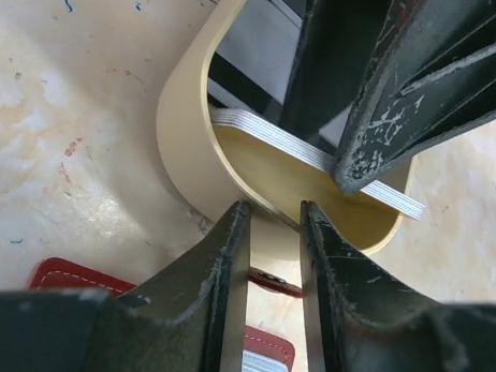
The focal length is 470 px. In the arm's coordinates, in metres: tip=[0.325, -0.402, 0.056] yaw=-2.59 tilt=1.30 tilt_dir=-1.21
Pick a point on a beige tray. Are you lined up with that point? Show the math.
Beige tray: at (227, 168)
Where the gripper would land if lowered straight down: (273, 212)
Error right in the picture ≈ -0.019 m
Error up in the picture ≈ 0.011 m
Picture right, in the arm's axes = (cos(yaw), sin(yaw)) = (cos(-2.59), sin(-2.59)) = (-0.852, -0.524)
Picture up, in the arm's axes = (-sin(yaw), cos(yaw)) = (0.524, -0.852)
Move = error right × picture right + error up × picture up = -0.019 × (-0.852, -0.524) + 0.011 × (0.524, -0.852) = (0.022, 0.001) m
New position = tip + move = (0.325, -0.402) + (0.022, 0.001) = (0.347, -0.401) m
Distance to move = √(0.022² + 0.001²) = 0.022 m
Lined up (within 0.02 m)? 0.022 ≥ 0.02, so no
